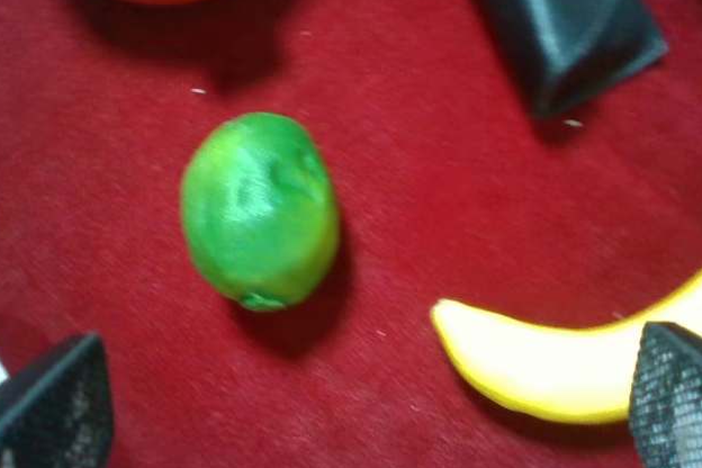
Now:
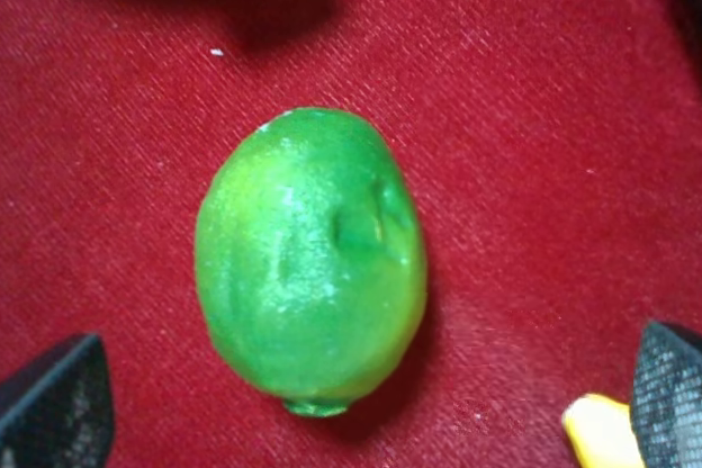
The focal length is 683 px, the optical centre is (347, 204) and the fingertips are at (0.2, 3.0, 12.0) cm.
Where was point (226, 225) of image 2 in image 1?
[202, 177]
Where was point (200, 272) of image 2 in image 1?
[185, 208]
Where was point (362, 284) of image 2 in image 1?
[291, 208]
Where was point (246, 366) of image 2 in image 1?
[214, 265]
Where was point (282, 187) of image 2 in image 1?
[240, 148]
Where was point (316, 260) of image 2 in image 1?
[260, 190]
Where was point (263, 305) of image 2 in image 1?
[226, 219]
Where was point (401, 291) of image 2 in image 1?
[316, 217]
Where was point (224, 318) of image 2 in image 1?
[200, 234]
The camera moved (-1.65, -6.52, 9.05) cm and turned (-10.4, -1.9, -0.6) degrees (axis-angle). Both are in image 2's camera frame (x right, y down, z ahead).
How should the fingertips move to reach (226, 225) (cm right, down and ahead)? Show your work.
Match in image 1: (202, 177)
Lens distortion: small
With the camera's turn undone = (202, 177) rotated by (10.4, 1.9, 0.6) degrees = (223, 50)
Disparity in y = 50 - 225 = -175 px
Pixels from centre = 50 - 204 = -154 px
Depth = (focal length × move down - pixels from centre × move ahead) / disparity = (683 × (-6.52) - (-154) × 9.05) / (-175) = (-4453.16 - (-1393.7)) / (-175) = -3059.46 / (-175) = 17.5 cm
Right of the camera = (x - centre x) × depth / focal length = (226 - 347) × 17.5 / 683 = -3.1 cm
Down from the camera = (y - centre y) × depth / focal length = (225 - 204) × 17.5 / 683 = 0.5 cm
From the fingertips = (right, down, depth) - fingertips = (-3.1, 0.5, 17.5) - (0.2, 3.0, 12.0) = (-3.3, -2.5, 5.5) cm
Would closing now pinch that exact spot? no
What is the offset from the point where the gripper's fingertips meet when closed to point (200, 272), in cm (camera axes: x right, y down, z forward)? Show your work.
Match in image 1: (185, 208)
Lens distortion: small
With the camera's turn undone = (185, 208) rotated by (10.4, 1.9, 0.6) degrees = (207, 82)
Disparity in y = 82 - 272 = -190 px
Pixels from centre = 82 - 204 = -122 px
Depth = (focal length × move down - pixels from centre × move ahead) / disparity = (683 × (-6.52) - (-122) × 9.05) / (-190) = (-4453.16 - (-1104.1)) / (-190) = -3349.06 / (-190) = 17.6 cm
Right of the camera = (x - centre x) × depth / focal length = (200 - 347) × 17.6 / 683 = -3.8 cm
Down from the camera = (y - centre y) × depth / focal length = (272 - 204) × 17.6 / 683 = 1.8 cm
From the fingertips = (right, down, depth) - fingertips = (-3.8, 1.8, 17.6) - (0.2, 3.0, 12.0) = (-4.0, -1.2, 5.6) cm
Would closing now pinch that exact spot? no
